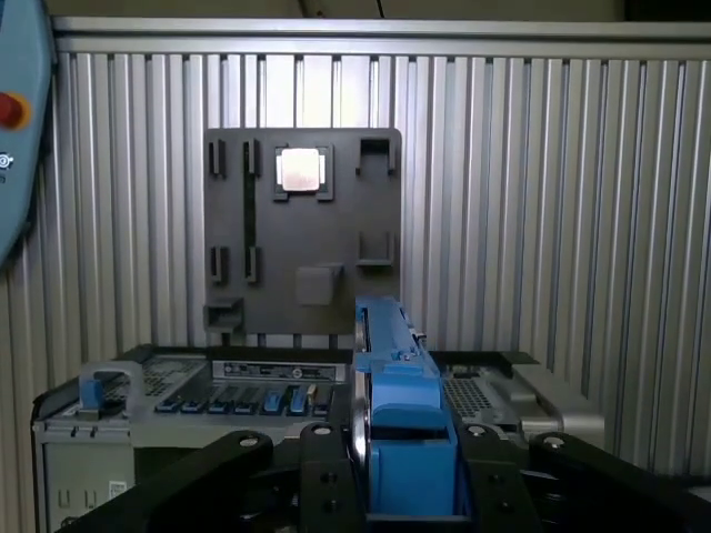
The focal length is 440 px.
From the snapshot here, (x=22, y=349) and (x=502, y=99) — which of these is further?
(x=22, y=349)

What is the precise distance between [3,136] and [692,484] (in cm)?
81.6

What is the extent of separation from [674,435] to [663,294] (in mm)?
161

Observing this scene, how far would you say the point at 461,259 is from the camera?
0.47 meters

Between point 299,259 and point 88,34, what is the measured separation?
327mm

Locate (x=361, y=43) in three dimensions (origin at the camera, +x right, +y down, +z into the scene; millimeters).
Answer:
(6, -235, 449)

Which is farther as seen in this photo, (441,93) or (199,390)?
(441,93)

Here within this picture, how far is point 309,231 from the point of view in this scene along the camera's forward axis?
460mm

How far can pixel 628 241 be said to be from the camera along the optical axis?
46.5 centimetres

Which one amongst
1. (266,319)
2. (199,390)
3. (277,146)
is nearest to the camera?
(199,390)

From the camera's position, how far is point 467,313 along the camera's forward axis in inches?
18.55

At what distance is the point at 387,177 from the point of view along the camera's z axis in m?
0.46

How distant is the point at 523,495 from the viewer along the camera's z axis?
87 millimetres

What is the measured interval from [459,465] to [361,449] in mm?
25

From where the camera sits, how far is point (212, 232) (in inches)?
18.26

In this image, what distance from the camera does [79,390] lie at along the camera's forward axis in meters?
0.32

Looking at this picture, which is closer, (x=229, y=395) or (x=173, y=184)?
(x=229, y=395)

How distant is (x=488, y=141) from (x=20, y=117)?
473 millimetres

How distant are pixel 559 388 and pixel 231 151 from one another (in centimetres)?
38.1

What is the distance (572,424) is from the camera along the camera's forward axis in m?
0.31

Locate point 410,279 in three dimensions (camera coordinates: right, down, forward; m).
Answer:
(0.058, 0.007, 0.470)

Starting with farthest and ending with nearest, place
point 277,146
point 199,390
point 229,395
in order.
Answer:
point 277,146 > point 199,390 > point 229,395

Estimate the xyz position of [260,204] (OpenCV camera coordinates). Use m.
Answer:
(-0.100, -0.070, 0.458)
